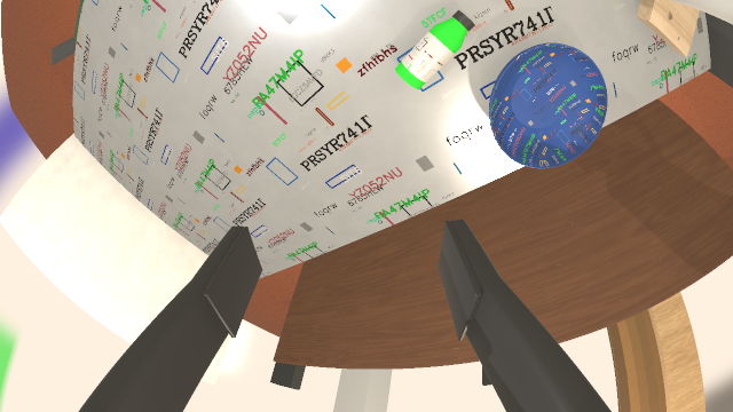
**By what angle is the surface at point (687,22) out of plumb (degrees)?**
90

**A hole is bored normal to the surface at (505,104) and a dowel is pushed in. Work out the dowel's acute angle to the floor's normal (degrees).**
28

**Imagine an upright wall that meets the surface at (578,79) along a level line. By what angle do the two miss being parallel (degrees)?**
57

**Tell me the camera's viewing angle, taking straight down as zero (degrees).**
46

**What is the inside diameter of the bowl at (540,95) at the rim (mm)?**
203

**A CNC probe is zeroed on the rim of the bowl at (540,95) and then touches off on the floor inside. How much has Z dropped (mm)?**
49

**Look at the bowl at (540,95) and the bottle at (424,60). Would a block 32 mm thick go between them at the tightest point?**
Yes

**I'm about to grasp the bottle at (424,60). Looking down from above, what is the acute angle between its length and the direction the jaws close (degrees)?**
52

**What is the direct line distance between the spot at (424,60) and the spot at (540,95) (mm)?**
202

